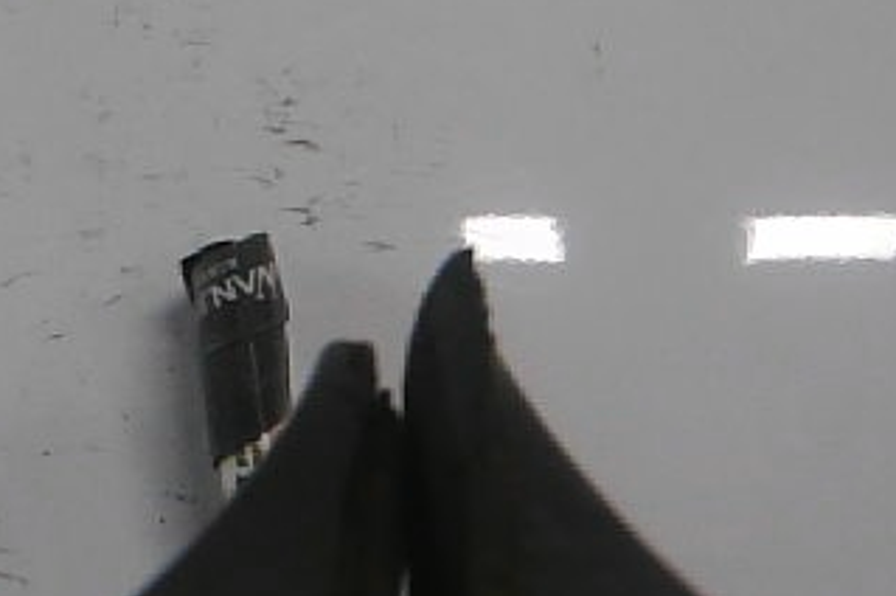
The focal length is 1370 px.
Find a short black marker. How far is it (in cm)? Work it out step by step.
Location: (240, 327)
Opposite edges: (202, 367), (288, 353)
Size in pixels = sqrt((288 - 202)^2 + (367 - 353)^2) = 87 px
Actual size: about 1.9 cm
Depth = focal length * actual size / size in pixels = 1370 * 1.9 / 87 = 29.9 cm
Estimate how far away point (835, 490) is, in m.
0.328
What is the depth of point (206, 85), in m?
0.340
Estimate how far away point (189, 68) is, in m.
0.340
